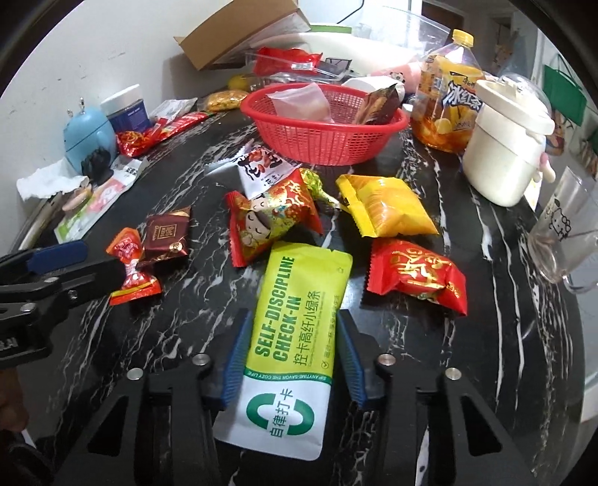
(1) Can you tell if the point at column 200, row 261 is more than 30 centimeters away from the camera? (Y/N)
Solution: N
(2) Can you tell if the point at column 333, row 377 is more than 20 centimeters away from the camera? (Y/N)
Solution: N
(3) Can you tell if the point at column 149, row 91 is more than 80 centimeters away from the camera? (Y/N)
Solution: N
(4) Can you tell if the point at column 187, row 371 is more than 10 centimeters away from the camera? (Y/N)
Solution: N
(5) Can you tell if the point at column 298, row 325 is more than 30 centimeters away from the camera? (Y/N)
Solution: N
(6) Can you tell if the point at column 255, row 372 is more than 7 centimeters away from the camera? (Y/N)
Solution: Y
